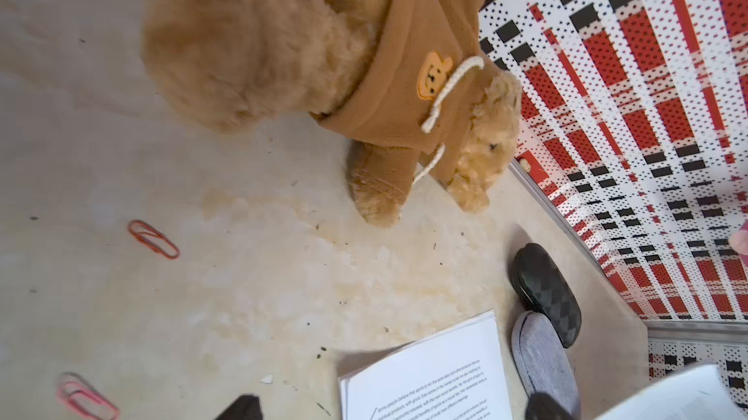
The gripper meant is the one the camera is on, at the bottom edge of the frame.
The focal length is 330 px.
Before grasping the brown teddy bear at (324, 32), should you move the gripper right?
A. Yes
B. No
B
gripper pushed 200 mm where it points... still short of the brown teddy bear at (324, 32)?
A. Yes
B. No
B
